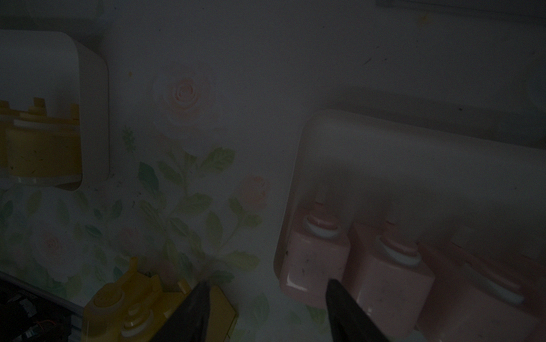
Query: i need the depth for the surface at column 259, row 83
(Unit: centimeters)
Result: 23.3 centimeters
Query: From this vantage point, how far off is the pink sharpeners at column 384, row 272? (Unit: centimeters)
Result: 15.6 centimeters
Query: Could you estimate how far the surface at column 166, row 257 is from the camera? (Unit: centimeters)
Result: 30.1 centimeters
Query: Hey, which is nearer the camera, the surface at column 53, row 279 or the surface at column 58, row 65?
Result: the surface at column 58, row 65
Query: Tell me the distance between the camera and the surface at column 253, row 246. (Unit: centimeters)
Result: 26.7 centimeters
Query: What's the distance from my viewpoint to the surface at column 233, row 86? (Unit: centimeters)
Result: 24.0 centimeters
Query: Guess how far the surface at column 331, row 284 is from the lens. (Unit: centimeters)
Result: 8.9 centimeters
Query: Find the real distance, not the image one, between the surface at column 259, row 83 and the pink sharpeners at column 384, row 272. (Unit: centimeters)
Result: 22.2 centimeters
